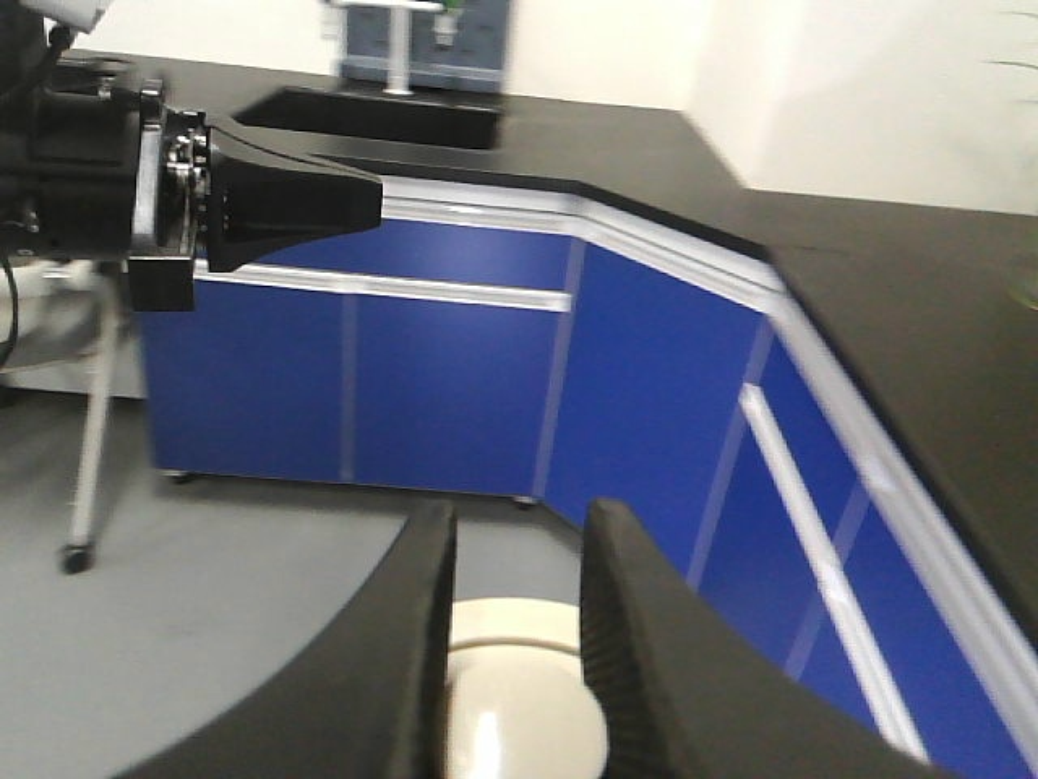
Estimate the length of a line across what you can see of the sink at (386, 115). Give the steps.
Actual span ≈ 50.4 cm
Edge pixels: (255, 103), (498, 126)
Span in the image = sqrt((498 - 255)^2 + (126 - 103)^2) = 244 px
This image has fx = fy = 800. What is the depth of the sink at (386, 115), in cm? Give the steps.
Depth = focal length * actual span / span in the image = 800 * 50.4 / 244 = 165.2 cm
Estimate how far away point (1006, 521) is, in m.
0.58
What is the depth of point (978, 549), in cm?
56.0
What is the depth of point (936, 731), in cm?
63.0
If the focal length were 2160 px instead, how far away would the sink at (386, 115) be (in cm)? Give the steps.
Depth = focal length * actual span / span in the image = 2160 * 50.4 / 244 = 446.2 cm
